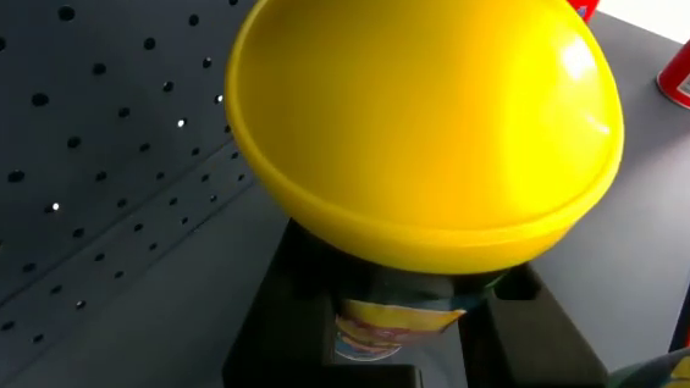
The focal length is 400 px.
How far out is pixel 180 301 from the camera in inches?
9.80

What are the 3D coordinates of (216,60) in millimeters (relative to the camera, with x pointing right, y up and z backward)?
(-73, 76, -230)

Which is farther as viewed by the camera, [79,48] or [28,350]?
[28,350]

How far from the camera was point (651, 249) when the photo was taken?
0.848ft

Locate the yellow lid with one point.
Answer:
(428, 139)

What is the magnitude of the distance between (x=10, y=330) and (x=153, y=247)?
7.9 centimetres

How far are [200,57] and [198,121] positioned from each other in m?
0.039

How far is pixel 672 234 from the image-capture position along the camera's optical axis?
26.5 cm

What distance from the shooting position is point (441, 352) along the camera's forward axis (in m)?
0.223

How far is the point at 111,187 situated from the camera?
0.730ft

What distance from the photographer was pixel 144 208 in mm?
245

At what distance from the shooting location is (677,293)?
0.240 m

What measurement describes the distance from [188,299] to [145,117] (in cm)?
11.2

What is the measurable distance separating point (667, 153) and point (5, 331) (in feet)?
1.514

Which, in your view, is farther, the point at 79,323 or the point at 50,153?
the point at 79,323

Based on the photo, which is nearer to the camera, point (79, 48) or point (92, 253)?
point (79, 48)

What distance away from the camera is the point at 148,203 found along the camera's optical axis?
0.806 ft

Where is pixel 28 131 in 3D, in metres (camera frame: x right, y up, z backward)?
(-0.138, 0.028, -0.179)
